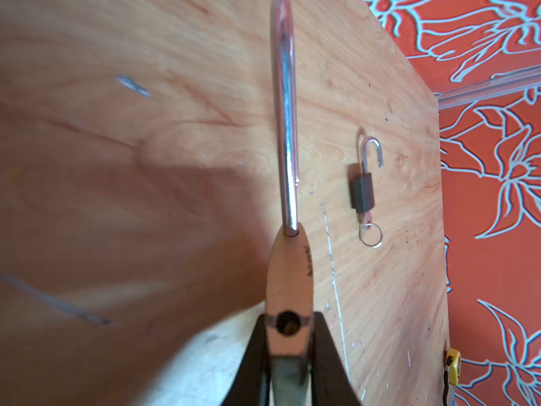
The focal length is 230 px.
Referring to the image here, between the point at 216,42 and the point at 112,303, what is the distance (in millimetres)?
104

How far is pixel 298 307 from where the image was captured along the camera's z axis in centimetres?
7.1

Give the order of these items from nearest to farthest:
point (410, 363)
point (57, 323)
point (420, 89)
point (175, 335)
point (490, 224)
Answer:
1. point (57, 323)
2. point (175, 335)
3. point (410, 363)
4. point (420, 89)
5. point (490, 224)

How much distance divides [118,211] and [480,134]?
783 mm

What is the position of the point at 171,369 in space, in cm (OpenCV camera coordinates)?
(-3.6, 5.7, 8.9)

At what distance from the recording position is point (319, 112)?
16.0 centimetres

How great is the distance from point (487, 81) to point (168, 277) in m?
0.769

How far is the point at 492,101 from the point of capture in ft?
1.726

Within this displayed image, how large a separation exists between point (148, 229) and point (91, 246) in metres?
0.016

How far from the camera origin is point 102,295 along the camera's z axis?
0.075 meters

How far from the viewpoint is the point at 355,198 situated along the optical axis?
0.189 m

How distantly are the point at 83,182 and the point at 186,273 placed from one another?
4.4 centimetres

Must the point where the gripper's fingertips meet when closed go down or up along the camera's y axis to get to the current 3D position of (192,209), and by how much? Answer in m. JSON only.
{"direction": "up", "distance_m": 0.045}

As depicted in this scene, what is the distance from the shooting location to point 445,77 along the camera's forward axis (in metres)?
0.474

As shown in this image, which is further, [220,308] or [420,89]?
[420,89]

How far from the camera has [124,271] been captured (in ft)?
0.258

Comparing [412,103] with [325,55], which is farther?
[412,103]

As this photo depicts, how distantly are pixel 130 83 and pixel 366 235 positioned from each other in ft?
0.676

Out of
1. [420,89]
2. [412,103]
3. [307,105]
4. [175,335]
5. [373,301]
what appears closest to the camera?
[175,335]

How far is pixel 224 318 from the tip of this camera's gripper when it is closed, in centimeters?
2.9

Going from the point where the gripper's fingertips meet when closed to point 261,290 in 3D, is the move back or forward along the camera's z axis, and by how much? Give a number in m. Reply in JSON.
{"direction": "forward", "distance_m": 0.025}

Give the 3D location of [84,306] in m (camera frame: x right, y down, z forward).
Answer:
(-0.054, 0.028, 0.072)

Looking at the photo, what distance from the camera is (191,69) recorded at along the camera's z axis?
95 millimetres

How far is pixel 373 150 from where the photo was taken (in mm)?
233

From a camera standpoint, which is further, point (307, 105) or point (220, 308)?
point (307, 105)

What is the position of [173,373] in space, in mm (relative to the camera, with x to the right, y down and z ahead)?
(-36, 59, 90)

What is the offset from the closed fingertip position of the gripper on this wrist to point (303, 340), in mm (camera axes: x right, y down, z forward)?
(3, -11, -29)
